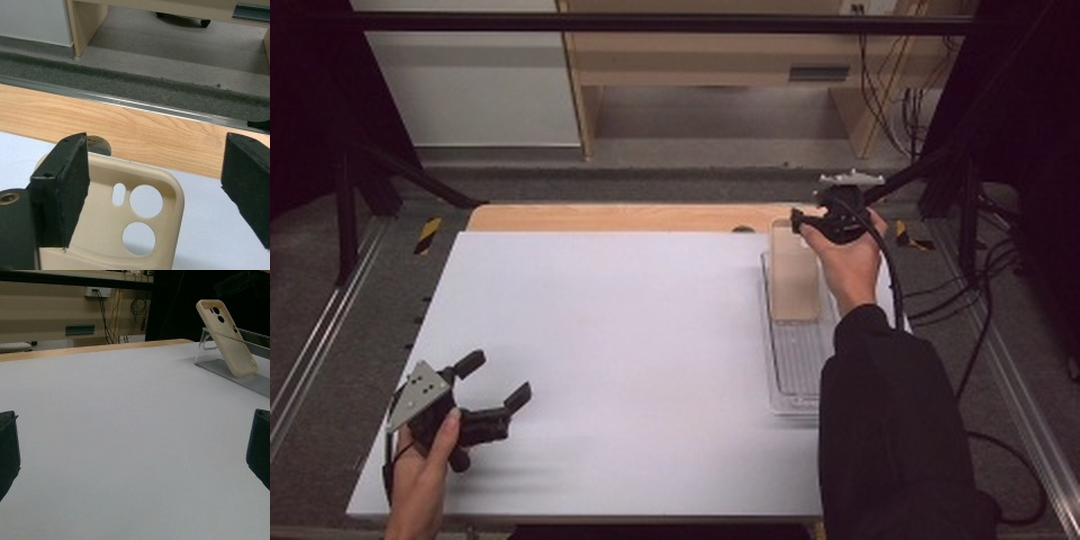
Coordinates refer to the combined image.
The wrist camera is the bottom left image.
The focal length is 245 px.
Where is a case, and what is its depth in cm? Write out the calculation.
Location: (229, 337)
Opposite edges: (203, 299), (245, 376)
Apparent size = sqrt((245 - 203)**2 + (376 - 299)**2) = 88 px
True size ~ 17.4 cm
Depth = focal length * true size / apparent size = 245 * 17.4 / 88 = 48.4 cm
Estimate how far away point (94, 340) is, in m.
1.733
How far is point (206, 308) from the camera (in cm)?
48.9
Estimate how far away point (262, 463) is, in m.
0.085
